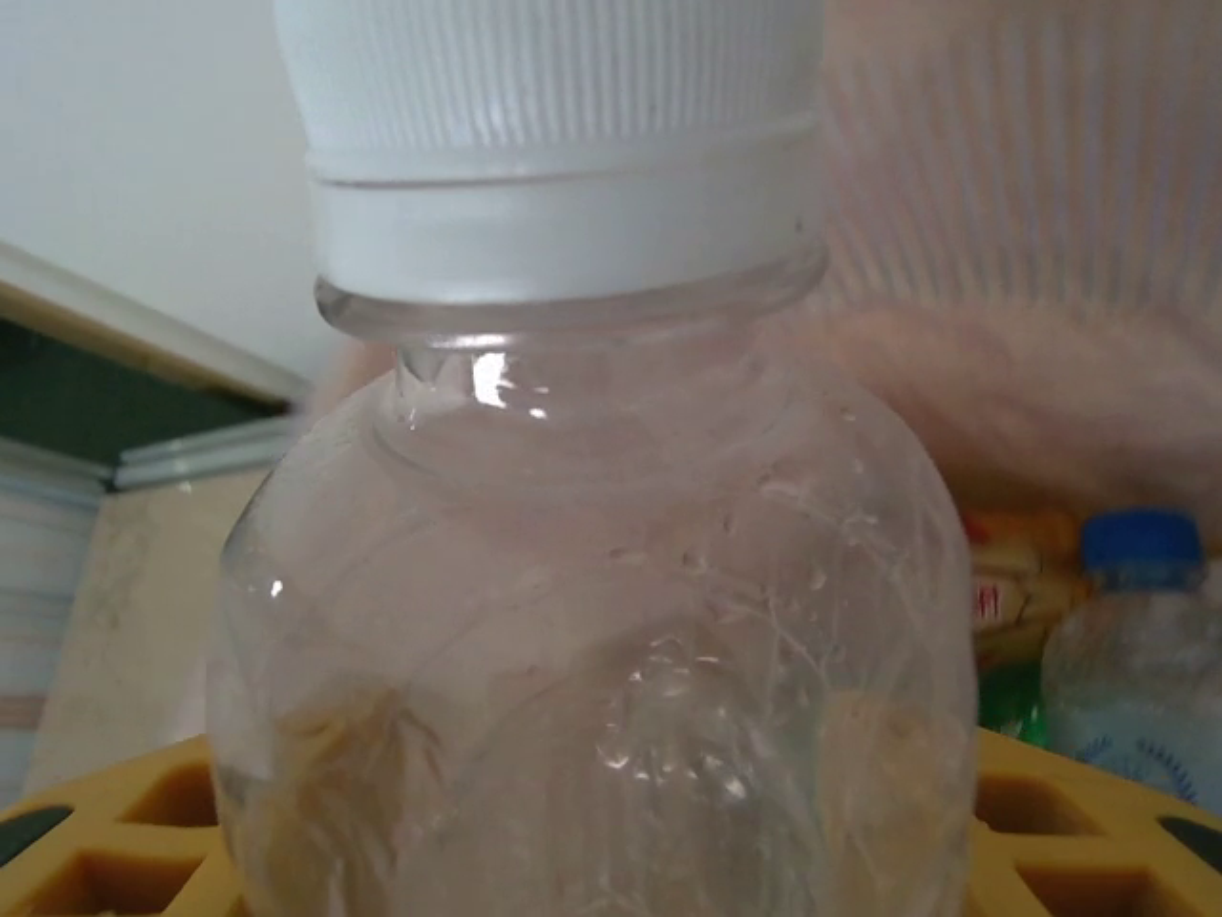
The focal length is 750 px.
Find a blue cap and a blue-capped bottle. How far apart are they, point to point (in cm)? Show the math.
Blue cap: at (1148, 539), depth ≈ 23.1 cm
Blue-capped bottle: at (1135, 658), depth ≈ 21.5 cm
Gap across the image ≈ 3.6 cm
Depth gap = 23.1 − 21.5 = 1.6 cm
Distance = √(gap across the image² + depth gap²) = √(3.6² + 1.6²) = 3.9 cm
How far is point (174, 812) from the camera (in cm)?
6.7
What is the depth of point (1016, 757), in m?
0.073
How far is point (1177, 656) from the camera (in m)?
0.210
